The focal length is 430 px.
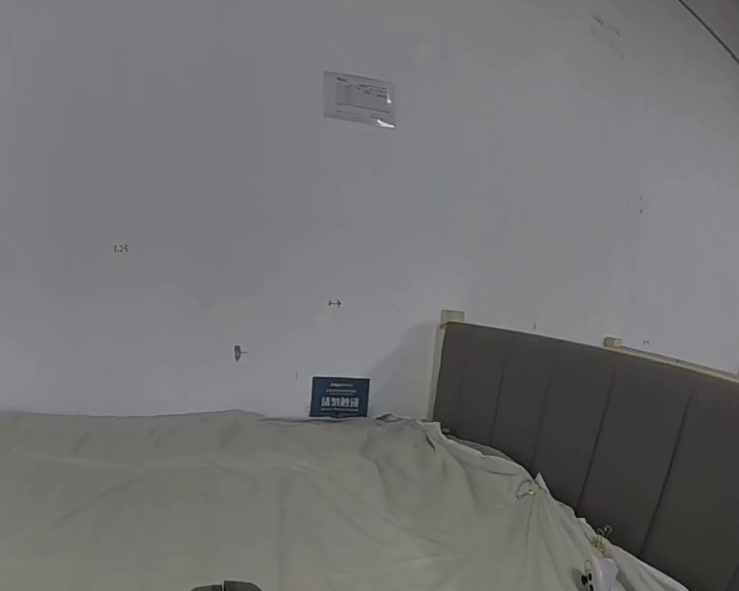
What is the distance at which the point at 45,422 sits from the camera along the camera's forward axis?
2.692 feet

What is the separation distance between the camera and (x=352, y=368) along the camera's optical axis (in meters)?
1.284

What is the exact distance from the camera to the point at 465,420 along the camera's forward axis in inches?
42.15

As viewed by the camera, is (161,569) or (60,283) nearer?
(161,569)

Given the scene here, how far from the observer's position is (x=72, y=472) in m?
0.582

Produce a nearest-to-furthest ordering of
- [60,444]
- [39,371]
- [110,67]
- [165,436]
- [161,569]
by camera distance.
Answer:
1. [161,569]
2. [60,444]
3. [165,436]
4. [39,371]
5. [110,67]

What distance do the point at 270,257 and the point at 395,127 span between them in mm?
576

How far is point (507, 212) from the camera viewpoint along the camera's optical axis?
147.7 cm

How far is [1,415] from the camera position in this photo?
2.668ft

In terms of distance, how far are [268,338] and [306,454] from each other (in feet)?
1.434

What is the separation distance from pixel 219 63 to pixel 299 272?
677 mm

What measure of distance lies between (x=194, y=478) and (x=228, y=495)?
8.7 cm

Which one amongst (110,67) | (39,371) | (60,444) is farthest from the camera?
(110,67)

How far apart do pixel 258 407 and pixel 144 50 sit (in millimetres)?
1134

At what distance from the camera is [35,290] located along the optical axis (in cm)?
96.6

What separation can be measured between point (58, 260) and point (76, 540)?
34.65 inches

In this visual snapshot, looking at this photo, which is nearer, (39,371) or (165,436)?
(165,436)

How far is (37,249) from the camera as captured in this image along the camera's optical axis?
971 mm

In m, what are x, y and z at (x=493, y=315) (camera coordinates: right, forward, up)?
(0.416, 1.457, -0.052)

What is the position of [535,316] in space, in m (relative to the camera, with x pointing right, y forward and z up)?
(0.594, 1.524, -0.048)

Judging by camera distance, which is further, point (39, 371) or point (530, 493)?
point (39, 371)

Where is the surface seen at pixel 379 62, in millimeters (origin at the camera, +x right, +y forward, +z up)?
(77, 1324, 753)

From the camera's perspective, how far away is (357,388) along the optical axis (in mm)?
1289
